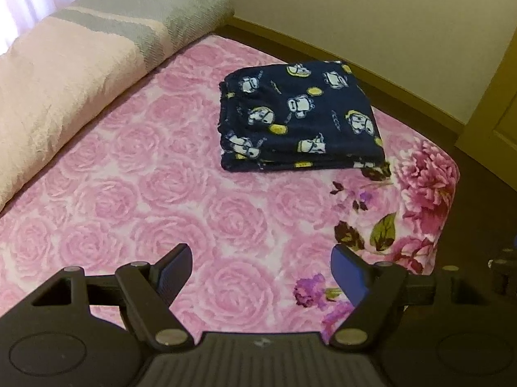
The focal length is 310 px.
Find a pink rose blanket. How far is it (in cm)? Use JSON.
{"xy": [141, 184], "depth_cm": 54.6}
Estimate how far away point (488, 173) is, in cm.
118.8
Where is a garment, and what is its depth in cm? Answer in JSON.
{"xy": [300, 116], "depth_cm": 56.9}
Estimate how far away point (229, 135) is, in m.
0.545
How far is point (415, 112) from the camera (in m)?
1.427
